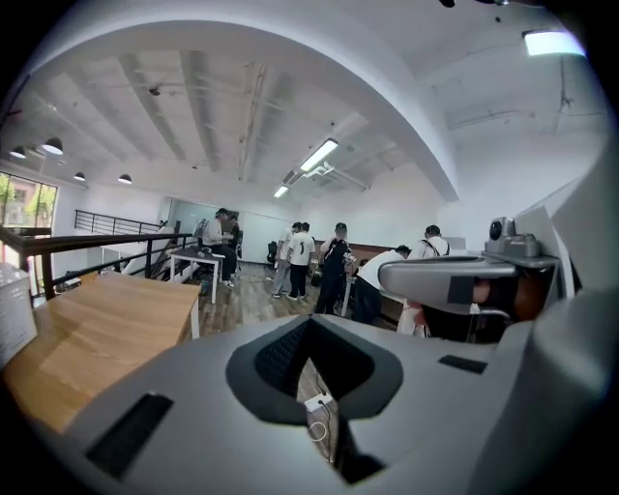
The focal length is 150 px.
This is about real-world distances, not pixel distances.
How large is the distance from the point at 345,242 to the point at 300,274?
1.278 meters

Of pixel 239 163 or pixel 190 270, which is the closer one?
pixel 190 270

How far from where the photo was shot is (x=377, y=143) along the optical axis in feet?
7.106

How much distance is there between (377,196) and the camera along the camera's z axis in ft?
9.748

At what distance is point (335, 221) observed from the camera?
14.142 ft

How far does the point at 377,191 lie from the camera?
2.978m

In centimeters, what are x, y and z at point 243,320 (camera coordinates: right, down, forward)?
(-94.6, 110.4, 185.1)

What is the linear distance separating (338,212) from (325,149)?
2185mm

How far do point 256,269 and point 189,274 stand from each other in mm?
2612

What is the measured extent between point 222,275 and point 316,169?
289.2 cm

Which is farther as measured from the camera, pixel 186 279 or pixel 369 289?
pixel 186 279

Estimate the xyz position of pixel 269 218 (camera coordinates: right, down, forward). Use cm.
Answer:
(-164.6, -108.3, 587.1)

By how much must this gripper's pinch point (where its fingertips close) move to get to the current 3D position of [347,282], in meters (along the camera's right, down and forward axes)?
(0.706, 0.665, 2.482)

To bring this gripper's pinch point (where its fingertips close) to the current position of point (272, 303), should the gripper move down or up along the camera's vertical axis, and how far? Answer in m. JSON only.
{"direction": "down", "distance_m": 1.103}

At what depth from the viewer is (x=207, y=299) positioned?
215.2cm

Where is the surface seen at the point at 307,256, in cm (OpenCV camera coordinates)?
(-4.2, 26.9, 306.2)

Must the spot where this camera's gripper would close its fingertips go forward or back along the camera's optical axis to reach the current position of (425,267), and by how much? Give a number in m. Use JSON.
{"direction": "back", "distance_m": 0.033}

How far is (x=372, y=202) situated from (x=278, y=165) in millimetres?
2980

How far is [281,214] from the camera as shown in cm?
600.0

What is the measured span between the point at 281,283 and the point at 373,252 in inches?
83.13

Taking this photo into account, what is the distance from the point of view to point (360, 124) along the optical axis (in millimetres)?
1852

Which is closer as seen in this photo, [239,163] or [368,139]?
[368,139]

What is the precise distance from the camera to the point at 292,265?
3.082 metres

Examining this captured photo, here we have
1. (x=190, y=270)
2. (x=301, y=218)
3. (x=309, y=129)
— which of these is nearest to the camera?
(x=309, y=129)

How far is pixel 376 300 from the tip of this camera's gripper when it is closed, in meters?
1.879

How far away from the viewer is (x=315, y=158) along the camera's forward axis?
2.518 meters

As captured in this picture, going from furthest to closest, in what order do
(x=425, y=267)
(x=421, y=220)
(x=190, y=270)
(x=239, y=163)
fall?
(x=239, y=163) > (x=190, y=270) > (x=421, y=220) > (x=425, y=267)
